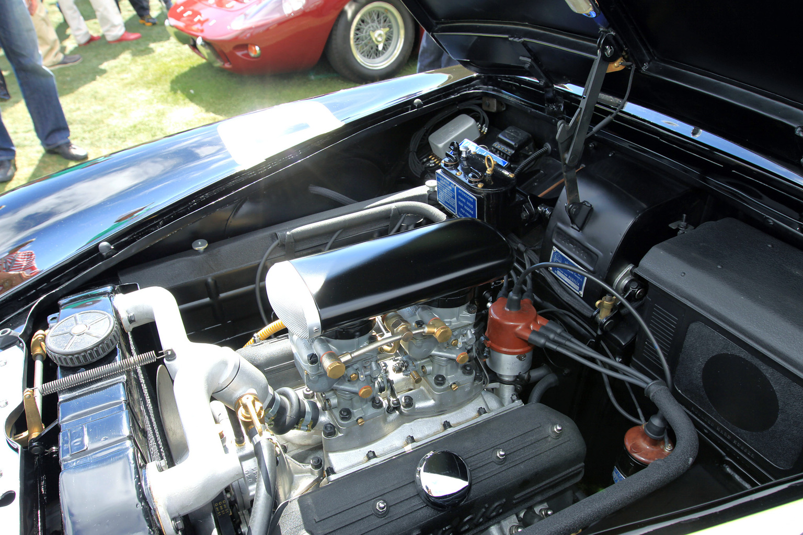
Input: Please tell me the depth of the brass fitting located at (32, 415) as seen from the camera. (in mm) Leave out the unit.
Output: 880
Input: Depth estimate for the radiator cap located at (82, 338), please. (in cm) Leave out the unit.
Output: 92.5
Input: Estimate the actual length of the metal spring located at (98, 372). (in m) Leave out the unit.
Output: 0.162
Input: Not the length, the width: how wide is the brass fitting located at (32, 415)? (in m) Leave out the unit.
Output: 0.018
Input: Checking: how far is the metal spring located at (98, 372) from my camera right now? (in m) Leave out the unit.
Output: 0.901
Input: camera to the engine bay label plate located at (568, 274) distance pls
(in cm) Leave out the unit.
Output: 116.1
